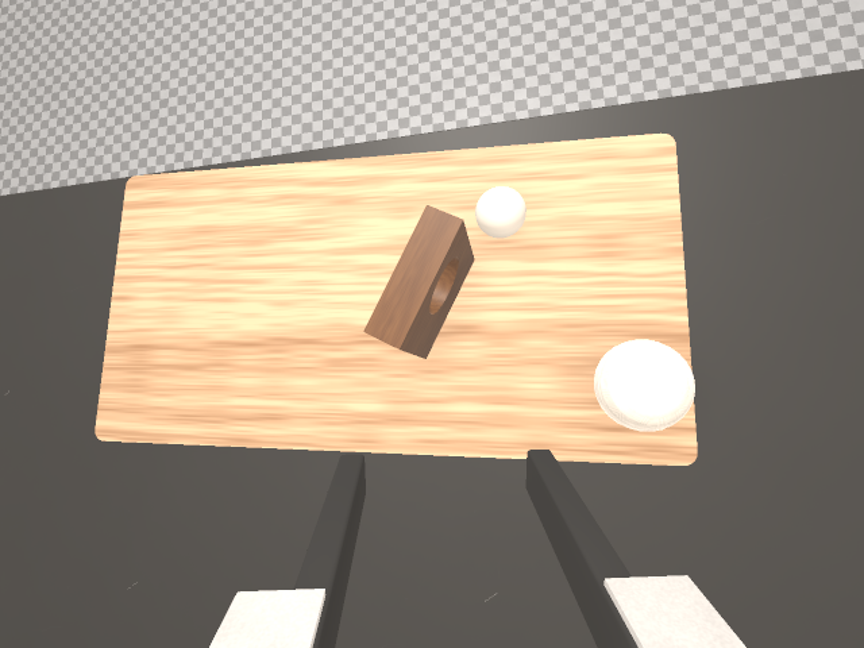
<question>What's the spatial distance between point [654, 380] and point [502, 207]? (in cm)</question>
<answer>17.0</answer>
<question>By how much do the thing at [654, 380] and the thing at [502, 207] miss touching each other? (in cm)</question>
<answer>12.2</answer>
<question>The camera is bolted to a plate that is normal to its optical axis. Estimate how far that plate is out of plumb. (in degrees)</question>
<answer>77</answer>
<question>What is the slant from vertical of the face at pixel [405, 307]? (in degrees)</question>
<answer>90</answer>
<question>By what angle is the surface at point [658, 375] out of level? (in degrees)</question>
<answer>10</answer>
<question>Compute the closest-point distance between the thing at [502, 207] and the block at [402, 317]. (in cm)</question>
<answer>2.0</answer>
